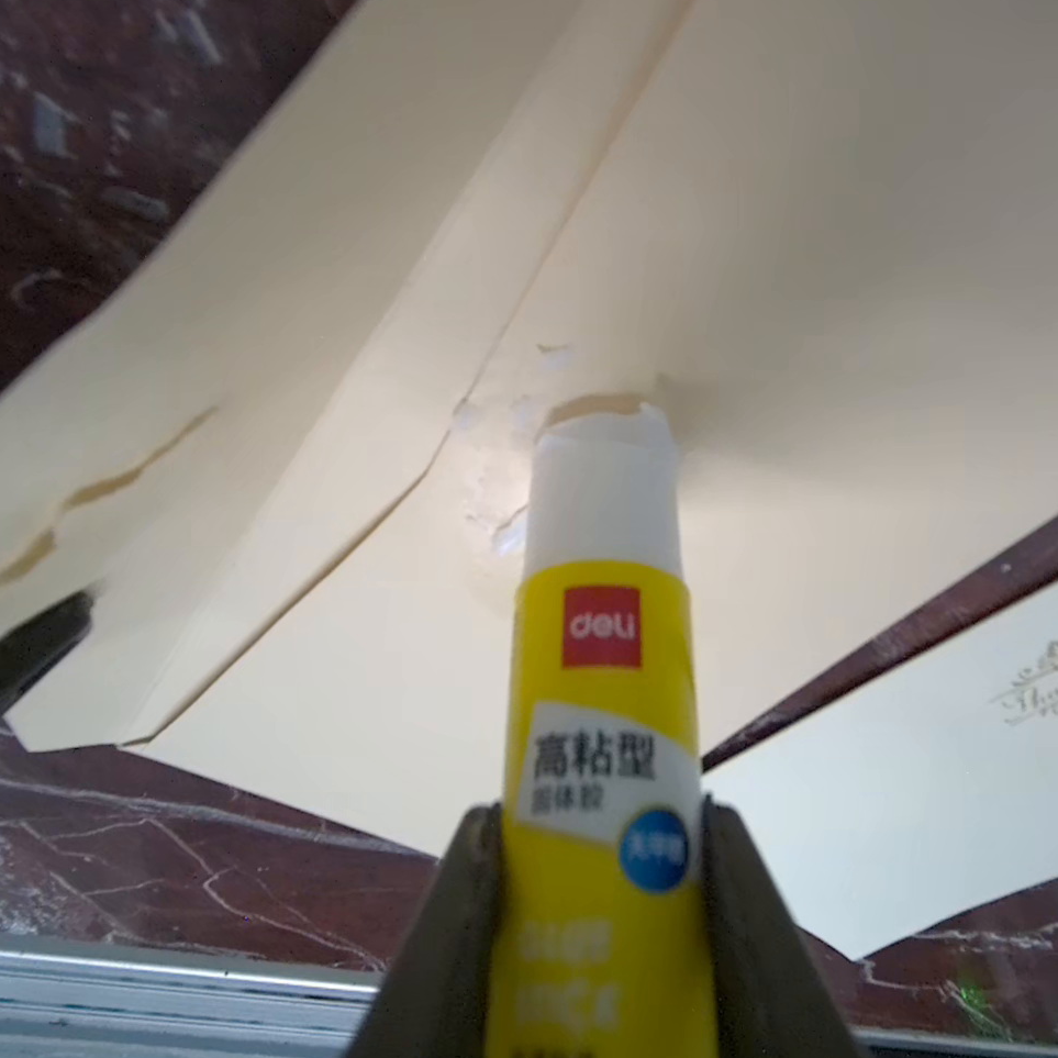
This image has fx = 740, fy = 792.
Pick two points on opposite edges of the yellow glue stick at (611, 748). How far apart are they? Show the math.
Actual size ≈ 2.3 cm
Opposite edges: (507, 748), (697, 748)
Apparent size = 697 - 507 = 190 px
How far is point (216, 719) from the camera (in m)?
0.164
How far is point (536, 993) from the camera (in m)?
0.067
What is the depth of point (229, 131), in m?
0.092
